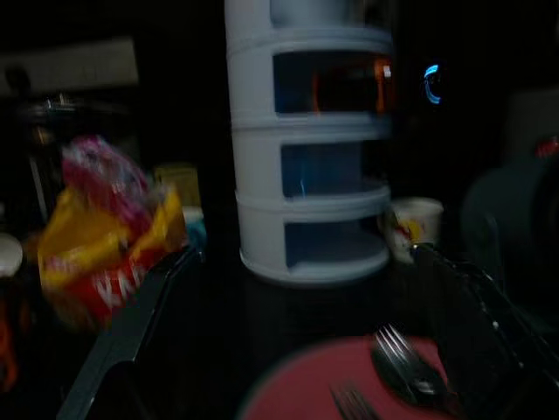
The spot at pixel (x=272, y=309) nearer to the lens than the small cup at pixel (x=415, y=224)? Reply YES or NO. YES.
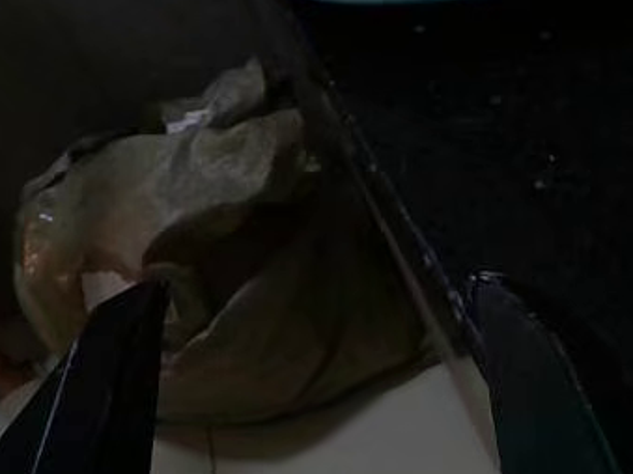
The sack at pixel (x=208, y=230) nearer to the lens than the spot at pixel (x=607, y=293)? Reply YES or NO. NO.
